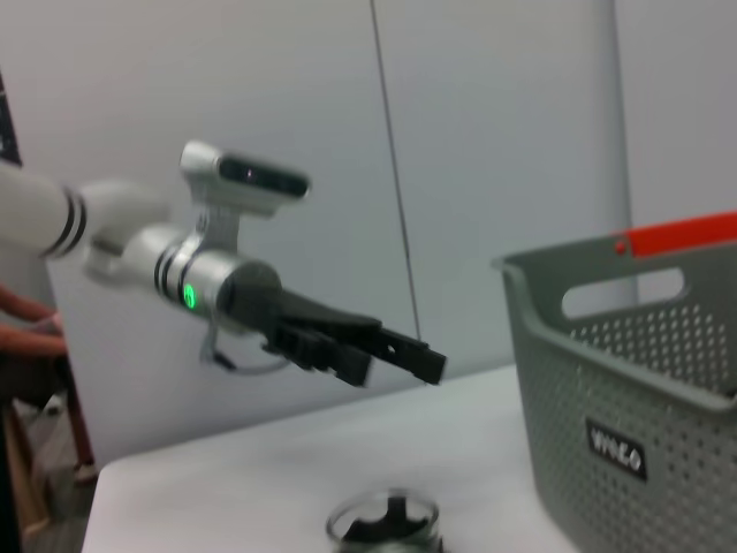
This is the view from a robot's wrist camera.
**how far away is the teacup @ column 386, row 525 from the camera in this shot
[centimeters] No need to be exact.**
Estimated at 48 centimeters.

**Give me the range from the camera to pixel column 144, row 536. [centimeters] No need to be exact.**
Roughly 58 centimeters from the viewpoint.

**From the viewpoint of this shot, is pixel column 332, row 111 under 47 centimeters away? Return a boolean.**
False

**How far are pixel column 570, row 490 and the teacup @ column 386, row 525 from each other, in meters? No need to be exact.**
About 0.13 meters, straight-line.

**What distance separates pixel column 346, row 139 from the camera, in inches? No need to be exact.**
The camera is 31 inches from pixel column 346, row 139.

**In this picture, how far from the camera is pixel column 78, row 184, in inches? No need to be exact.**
The depth is 29 inches.

